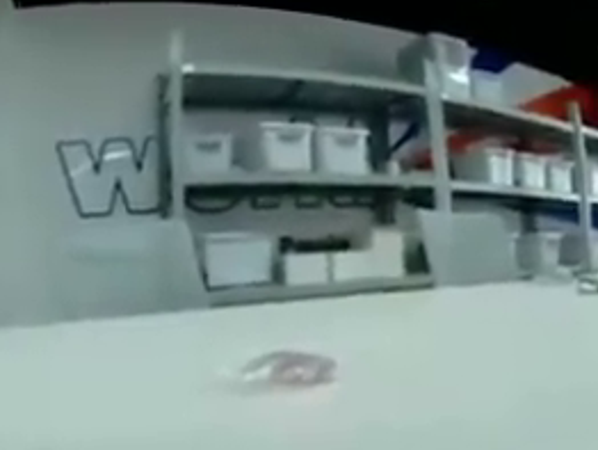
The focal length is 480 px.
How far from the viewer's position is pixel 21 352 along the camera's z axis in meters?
0.68

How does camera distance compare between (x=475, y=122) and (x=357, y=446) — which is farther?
(x=475, y=122)

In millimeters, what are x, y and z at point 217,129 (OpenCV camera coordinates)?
(-492, -602, 2938)

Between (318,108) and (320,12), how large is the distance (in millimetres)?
866

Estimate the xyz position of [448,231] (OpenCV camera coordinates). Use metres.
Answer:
(0.498, 0.012, 1.570)

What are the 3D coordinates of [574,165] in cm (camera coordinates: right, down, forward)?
(223.0, -56.9, 350.0)

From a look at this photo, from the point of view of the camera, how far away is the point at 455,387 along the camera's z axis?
40.8 centimetres

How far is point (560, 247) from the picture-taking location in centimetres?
354.3

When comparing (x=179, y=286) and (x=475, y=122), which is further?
(x=475, y=122)

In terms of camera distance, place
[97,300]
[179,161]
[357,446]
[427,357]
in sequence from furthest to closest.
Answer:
[179,161] → [97,300] → [427,357] → [357,446]

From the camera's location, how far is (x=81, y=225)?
262.6cm

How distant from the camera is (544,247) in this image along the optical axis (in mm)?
3407

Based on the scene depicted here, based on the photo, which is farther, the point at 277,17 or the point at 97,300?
the point at 277,17

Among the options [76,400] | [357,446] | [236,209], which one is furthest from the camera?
[236,209]

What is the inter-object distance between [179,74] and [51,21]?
117.6cm

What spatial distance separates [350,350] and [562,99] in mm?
4788

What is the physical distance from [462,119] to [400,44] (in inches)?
33.89

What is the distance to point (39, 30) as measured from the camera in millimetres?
2573

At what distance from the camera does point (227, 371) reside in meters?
0.52

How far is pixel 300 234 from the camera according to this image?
3.18 m

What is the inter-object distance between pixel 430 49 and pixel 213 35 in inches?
56.99

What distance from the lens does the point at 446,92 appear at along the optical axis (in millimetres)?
3088

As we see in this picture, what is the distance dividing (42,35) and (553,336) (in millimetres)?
3094
